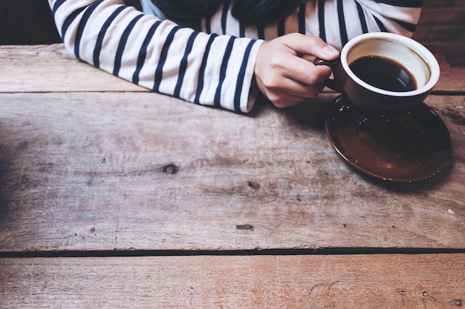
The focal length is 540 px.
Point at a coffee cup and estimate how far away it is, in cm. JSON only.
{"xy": [384, 71], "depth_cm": 57.7}
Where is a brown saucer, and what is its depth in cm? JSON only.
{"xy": [390, 141], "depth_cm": 59.6}
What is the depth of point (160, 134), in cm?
62.1
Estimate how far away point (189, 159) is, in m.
0.600
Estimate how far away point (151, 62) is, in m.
0.649
